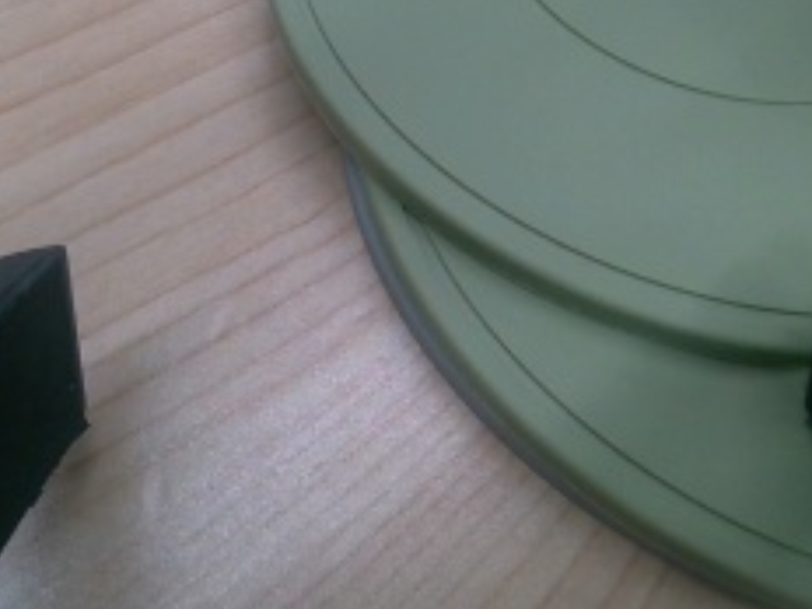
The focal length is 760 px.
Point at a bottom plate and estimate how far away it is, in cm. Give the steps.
Position in the image: (656, 428)
Edges: (635, 538), (714, 359)
Size in pixels = √((714 − 635)² + (538 − 359)²) = 196 px
True size ≈ 2.5 cm
Depth = focal length × true size ÷ size in pixels = 760 × 2.5 ÷ 196 = 9.7 cm
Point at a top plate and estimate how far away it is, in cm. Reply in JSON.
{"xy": [687, 64], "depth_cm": 10.5}
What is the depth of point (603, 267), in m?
0.10
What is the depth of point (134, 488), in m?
0.10
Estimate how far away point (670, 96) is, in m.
0.10
